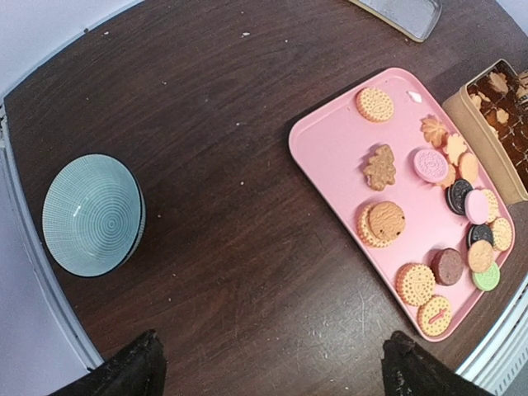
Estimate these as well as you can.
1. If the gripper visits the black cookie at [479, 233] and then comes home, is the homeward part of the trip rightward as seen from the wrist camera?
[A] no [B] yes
A
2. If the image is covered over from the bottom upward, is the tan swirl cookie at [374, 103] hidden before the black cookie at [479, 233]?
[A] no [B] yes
A
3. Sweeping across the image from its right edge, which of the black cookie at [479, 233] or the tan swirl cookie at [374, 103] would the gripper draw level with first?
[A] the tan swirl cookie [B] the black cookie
B
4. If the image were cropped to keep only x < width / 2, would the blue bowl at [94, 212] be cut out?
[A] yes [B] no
B
